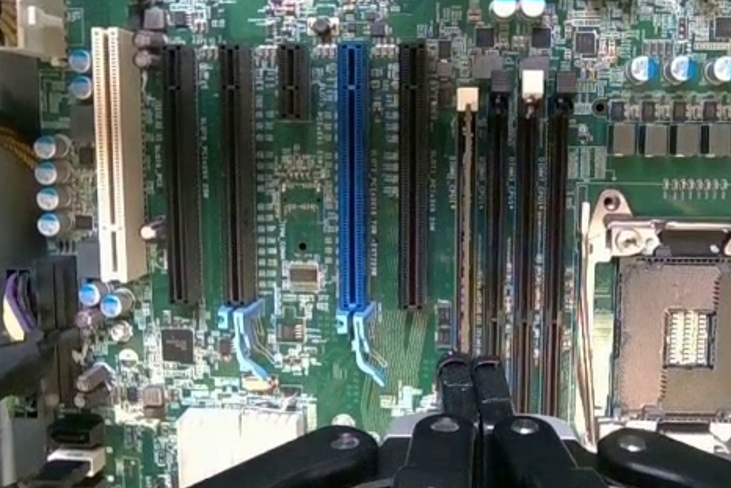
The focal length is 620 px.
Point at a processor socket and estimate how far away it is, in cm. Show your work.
Location: (689, 331)
Opposite edges: (687, 419), (691, 259)
Size in pixels = √((691 − 687)² + (419 − 259)²) = 160 px
Physical size ≈ 5.6 cm
Distance = focal length × physical size ÷ size in pixels = 620 × 5.6 ÷ 160 = 21.7 cm
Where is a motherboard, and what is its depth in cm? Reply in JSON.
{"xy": [309, 173], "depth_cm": 21.7}
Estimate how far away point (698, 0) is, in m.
0.204
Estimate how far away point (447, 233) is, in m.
0.215
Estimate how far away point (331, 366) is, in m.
0.223
